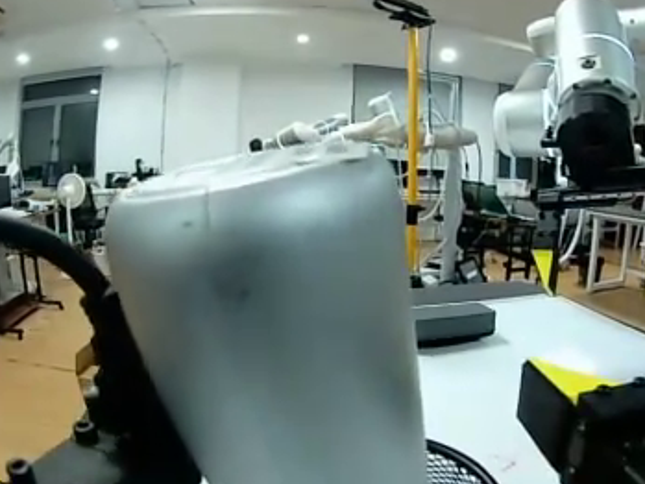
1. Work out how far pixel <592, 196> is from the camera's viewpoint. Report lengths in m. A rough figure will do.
0.3 metres
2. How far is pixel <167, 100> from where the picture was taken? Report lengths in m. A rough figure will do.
4.7 metres
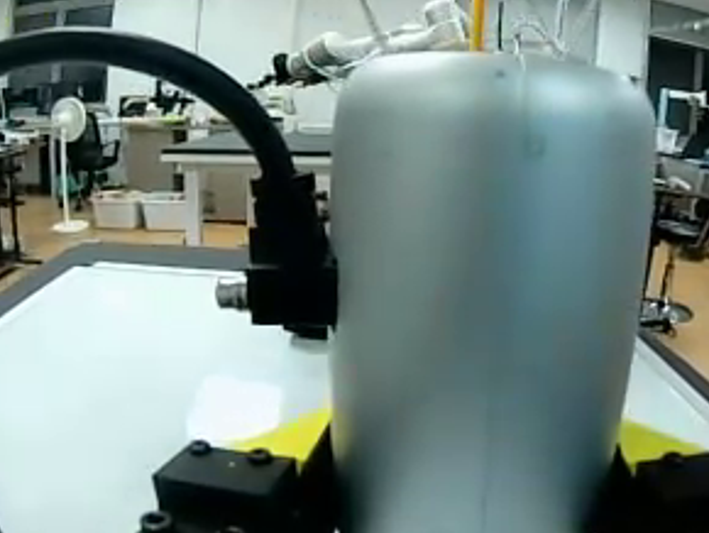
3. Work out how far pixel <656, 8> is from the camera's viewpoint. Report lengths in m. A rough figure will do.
4.2 metres
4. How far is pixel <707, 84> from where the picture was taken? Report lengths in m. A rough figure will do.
4.3 metres
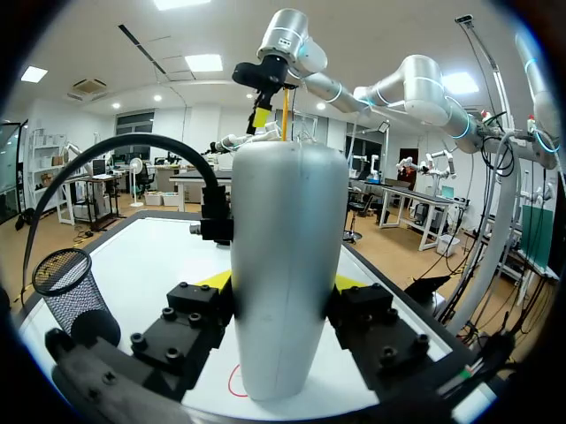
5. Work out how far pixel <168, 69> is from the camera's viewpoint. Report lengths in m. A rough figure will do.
2.2 metres
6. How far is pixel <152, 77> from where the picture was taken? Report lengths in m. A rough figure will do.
2.3 metres
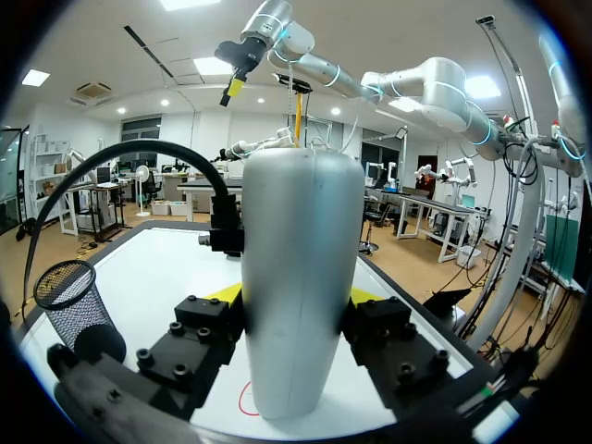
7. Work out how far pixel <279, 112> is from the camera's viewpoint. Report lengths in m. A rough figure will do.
4.7 metres
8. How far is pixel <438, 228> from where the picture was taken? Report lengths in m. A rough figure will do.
3.0 metres
